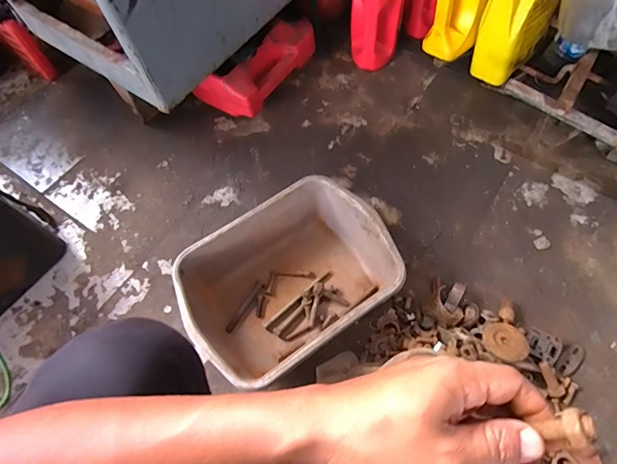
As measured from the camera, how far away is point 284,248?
0.795m

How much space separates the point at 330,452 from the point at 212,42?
0.694 metres

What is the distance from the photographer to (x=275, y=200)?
2.313ft

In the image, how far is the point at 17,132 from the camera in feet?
2.951

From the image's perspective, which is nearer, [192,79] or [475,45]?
[192,79]

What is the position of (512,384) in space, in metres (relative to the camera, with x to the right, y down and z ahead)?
(0.115, 0.086, 0.221)

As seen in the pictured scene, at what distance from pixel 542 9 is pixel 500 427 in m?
0.859

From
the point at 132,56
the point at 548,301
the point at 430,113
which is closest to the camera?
the point at 132,56

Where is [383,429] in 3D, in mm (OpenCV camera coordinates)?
(38, 100, 201)

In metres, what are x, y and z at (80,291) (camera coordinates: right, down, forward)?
(-0.424, 0.111, 0.760)

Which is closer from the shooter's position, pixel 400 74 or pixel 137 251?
pixel 137 251

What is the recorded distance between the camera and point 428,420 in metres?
0.200

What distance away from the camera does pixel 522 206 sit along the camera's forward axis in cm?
77.8

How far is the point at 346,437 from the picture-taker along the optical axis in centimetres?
20.4

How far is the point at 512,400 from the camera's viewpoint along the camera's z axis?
22.3 centimetres

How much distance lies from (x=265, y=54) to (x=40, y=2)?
0.424 meters

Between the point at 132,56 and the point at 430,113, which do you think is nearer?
the point at 132,56

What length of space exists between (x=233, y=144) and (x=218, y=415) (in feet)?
2.429

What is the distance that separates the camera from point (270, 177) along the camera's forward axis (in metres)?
0.856

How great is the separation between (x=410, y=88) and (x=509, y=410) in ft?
2.720

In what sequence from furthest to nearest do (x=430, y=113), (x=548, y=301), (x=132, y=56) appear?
(x=430, y=113) > (x=548, y=301) > (x=132, y=56)

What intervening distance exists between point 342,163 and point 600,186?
1.695ft

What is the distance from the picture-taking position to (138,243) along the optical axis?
80.1cm
